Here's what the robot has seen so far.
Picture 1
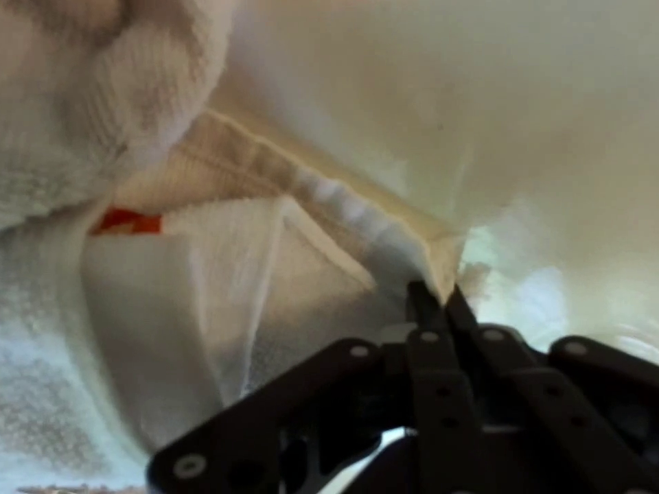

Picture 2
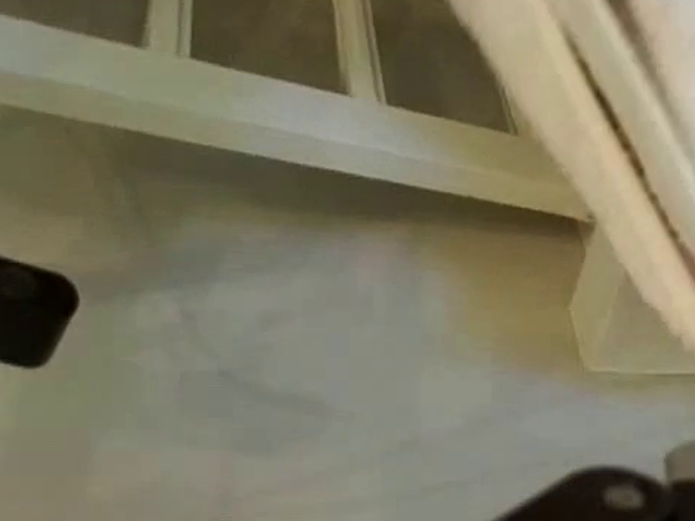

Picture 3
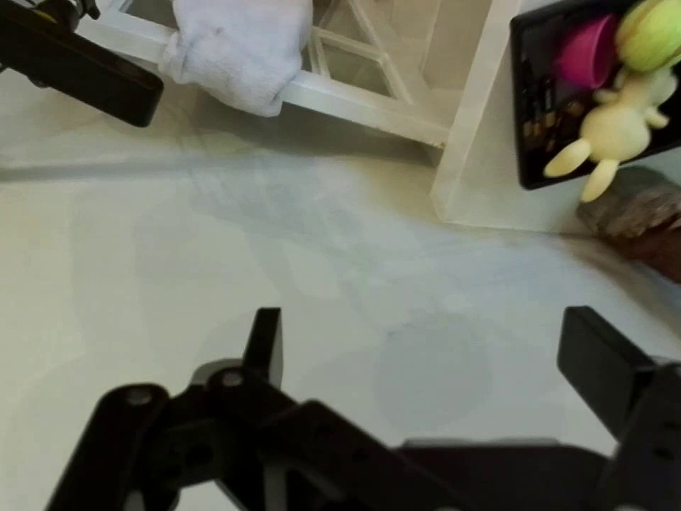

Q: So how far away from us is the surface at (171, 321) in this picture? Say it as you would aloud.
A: forty-four centimetres
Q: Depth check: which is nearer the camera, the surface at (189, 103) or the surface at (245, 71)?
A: the surface at (245, 71)
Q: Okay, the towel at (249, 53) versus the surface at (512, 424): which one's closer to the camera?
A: the surface at (512, 424)
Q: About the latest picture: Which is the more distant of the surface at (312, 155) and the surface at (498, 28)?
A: the surface at (312, 155)
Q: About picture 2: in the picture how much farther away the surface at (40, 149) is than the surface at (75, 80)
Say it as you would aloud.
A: fifteen centimetres
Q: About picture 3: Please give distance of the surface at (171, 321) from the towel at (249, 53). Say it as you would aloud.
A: thirty-two centimetres
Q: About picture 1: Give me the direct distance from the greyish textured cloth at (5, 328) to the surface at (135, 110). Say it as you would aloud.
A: five centimetres
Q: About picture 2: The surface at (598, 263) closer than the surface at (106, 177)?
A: yes
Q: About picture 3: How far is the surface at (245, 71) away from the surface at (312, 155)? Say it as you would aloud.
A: fifteen centimetres
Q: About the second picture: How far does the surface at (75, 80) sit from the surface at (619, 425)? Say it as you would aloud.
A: thirty-nine centimetres
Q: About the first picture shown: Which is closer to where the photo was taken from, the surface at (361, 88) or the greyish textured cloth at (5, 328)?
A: the greyish textured cloth at (5, 328)
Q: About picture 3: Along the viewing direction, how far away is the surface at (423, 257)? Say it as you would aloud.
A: fifty-six centimetres
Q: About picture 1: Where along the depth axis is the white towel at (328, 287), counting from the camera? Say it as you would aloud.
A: fifteen centimetres
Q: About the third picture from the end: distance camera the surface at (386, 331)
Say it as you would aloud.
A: fourteen centimetres
